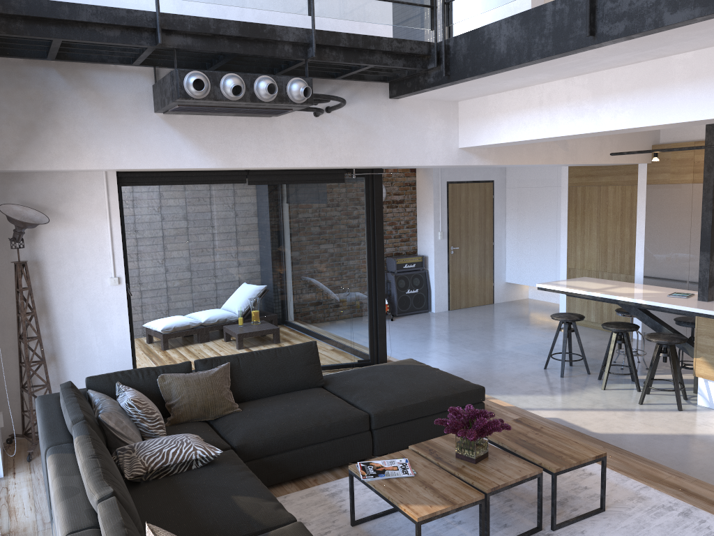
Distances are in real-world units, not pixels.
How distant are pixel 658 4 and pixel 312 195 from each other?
360 centimetres

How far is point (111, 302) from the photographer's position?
5.05 meters

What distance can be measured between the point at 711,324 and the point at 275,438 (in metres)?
3.95

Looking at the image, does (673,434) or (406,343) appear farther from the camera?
(406,343)

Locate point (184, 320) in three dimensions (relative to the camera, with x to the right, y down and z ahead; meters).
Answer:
(-1.70, 0.43, 6.09)

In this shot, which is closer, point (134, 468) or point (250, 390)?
point (134, 468)

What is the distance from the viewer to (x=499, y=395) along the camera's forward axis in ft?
20.0

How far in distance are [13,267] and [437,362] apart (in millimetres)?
4532

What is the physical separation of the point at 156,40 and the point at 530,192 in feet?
24.5

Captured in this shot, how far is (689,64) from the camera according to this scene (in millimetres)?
4054

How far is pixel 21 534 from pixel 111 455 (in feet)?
2.30

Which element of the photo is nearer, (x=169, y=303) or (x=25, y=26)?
(x=25, y=26)

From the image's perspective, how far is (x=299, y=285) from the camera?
630 cm

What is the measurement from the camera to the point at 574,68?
4.51m

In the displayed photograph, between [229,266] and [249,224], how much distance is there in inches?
18.0

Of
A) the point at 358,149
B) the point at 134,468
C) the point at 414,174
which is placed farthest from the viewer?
the point at 414,174

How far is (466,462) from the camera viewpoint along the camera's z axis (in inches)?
133

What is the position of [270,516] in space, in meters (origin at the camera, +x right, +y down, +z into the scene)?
(-0.40, 1.11, 2.87)

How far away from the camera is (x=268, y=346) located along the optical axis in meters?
6.31

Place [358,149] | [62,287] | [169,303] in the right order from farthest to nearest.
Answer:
[169,303]
[358,149]
[62,287]

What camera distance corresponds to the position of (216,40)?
4183 millimetres

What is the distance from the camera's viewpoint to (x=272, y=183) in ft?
18.7

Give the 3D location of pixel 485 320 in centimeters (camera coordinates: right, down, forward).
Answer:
(197, 66, 945)
